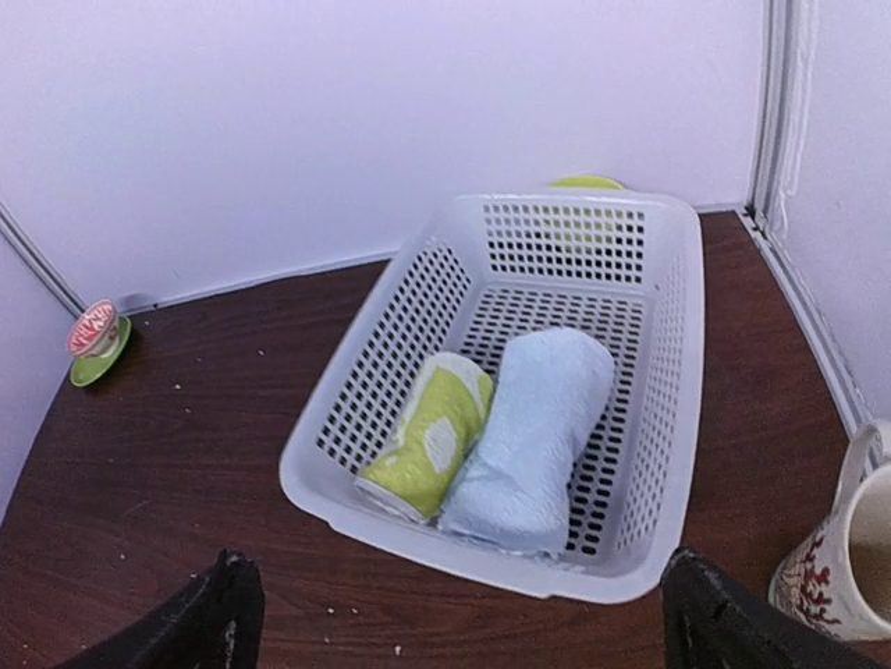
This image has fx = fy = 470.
how far to strafe and how far to raise or lower to aim at the patterned mug at pixel (x=830, y=584)
(in centimetres) -> 19.0 to the right, 9.5 down
What depth would a depth sensor at the camera report for the white perforated basket at pixel (x=604, y=264), in centimetres? Digits only. -> 46.1
If we only count the gripper's forward direction, how far is the towel at pixel (x=409, y=477) from the fingertips, in centimetres? Digits only. -> 19.5
State the lateral offset of the white perforated basket at pixel (x=604, y=264) with respect to the gripper tips. (in centimetres) -> 15.2 to the right
find the forward offset of the patterned mug at pixel (x=830, y=584) from the fingertips along the approach axis
(in centimetres) Digits only. -> 3.5
How should I move, left or right, to get my gripper in line with the towel at pixel (x=409, y=477)? -> left
